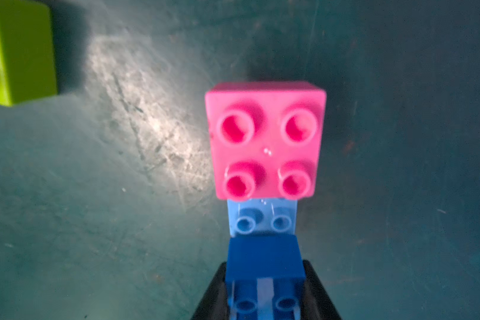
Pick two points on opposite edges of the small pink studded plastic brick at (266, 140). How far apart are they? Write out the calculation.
True size ≈ 3.4 cm
Edges: (210, 142), (320, 139)
Size in pixels = √((320 - 210)² + (142 - 139)²) = 110 px
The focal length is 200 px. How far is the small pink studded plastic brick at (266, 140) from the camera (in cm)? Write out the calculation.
Distance from the camera = focal length × true size / size in pixels = 200 × 3.4 / 110 = 6.2 cm
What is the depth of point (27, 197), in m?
0.104
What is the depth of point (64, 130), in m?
0.091
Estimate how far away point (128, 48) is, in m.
0.080
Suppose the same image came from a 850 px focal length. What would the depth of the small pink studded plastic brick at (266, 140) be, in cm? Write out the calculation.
Distance from the camera = focal length × true size / size in pixels = 850 × 3.4 / 110 = 26.3 cm
